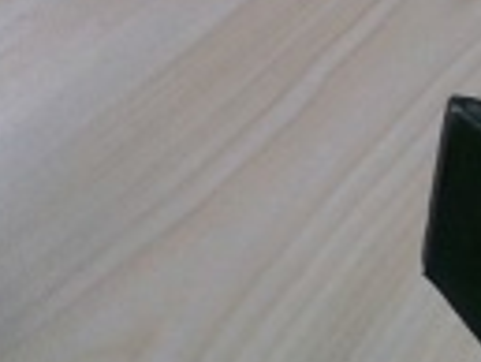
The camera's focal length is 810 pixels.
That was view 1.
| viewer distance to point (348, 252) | 18cm |
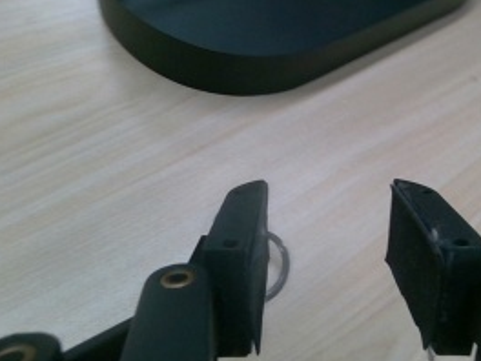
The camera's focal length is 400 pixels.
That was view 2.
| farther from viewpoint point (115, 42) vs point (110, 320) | Point (115, 42) |
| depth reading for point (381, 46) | 24cm |
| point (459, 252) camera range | 7cm |
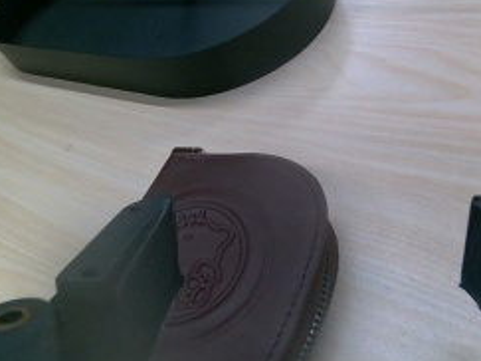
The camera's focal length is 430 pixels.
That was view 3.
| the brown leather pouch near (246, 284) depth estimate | 14cm |
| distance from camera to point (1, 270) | 22cm |
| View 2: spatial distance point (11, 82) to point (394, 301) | 20cm |
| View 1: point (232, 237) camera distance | 17cm |
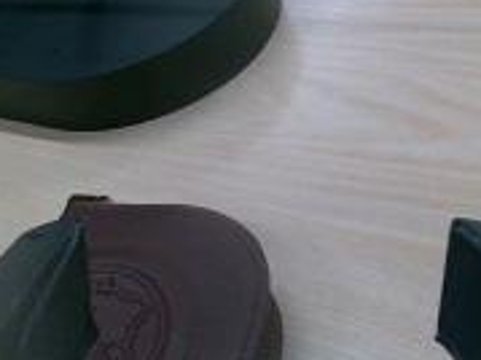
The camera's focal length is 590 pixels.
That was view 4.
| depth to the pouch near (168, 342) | 15cm |
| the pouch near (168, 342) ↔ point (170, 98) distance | 13cm |
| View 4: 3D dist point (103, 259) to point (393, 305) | 9cm |
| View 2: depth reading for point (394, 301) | 17cm |
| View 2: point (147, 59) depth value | 20cm |
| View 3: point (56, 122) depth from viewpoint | 29cm |
